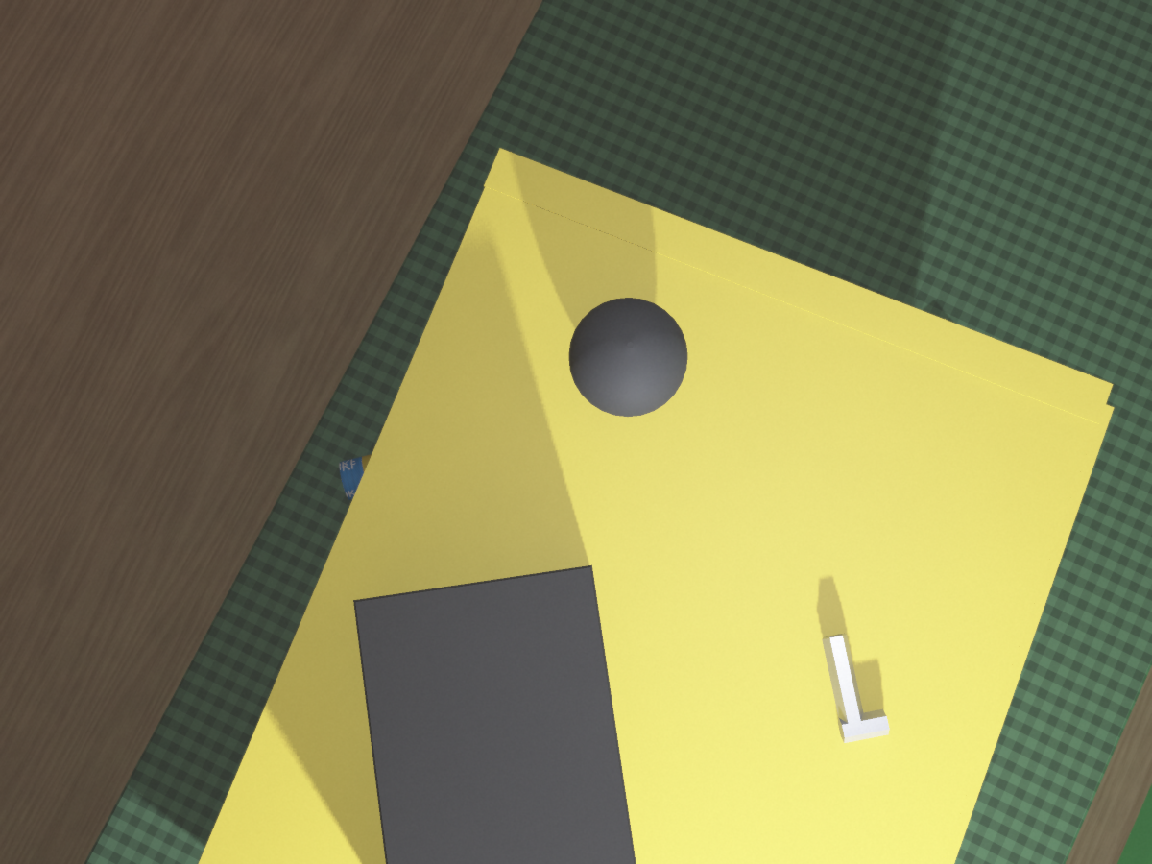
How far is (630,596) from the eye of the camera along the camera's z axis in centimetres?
53.1

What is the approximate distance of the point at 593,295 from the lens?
1.797 feet

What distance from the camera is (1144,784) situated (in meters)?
1.50

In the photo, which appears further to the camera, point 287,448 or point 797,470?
point 287,448

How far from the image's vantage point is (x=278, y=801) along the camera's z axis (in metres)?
0.52

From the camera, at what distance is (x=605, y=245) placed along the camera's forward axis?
1.806ft

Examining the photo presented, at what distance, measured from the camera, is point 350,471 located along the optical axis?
91.0cm

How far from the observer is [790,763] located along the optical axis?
523mm

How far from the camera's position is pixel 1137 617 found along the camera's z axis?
92.2 centimetres

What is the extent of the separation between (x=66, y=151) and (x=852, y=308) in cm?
128.2

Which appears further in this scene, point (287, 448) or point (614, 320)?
point (287, 448)

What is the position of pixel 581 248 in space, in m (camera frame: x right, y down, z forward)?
(0.002, -0.072, 0.550)

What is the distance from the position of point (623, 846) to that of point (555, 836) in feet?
0.08

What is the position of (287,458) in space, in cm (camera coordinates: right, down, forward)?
(-31.8, 2.9, 154.5)

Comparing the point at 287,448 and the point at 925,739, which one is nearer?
the point at 925,739

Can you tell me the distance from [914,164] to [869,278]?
0.09 m
